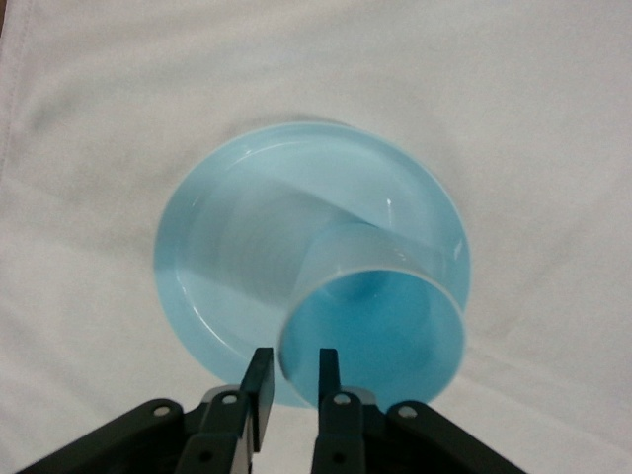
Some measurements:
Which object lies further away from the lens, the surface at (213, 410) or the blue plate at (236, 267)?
blue plate at (236, 267)

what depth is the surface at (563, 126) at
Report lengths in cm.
20

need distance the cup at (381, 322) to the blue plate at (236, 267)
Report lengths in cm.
9

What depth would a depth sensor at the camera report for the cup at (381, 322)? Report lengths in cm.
21

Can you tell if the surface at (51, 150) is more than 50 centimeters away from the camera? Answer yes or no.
No.

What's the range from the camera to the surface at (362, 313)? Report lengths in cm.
22

